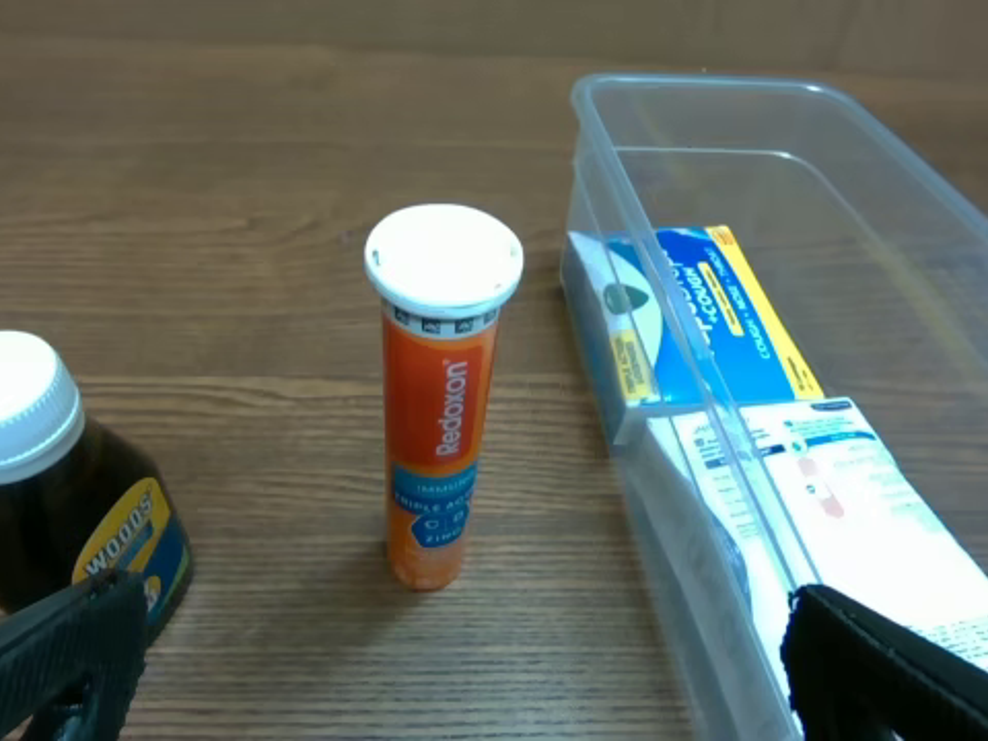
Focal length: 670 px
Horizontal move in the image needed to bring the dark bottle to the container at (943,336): right.
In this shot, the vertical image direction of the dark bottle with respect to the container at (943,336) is down.
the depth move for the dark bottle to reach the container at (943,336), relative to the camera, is farther
